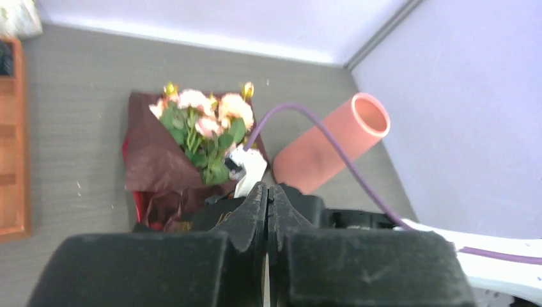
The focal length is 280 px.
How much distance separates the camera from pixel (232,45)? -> 79.0 cm
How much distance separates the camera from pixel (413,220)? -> 84.2 cm
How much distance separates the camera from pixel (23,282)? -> 38.7 cm
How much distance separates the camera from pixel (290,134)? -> 75.4 cm
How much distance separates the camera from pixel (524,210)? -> 65.1 cm
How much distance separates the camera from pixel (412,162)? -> 87.3 cm
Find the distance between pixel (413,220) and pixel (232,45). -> 75.5 cm
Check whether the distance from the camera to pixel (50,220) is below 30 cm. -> nope
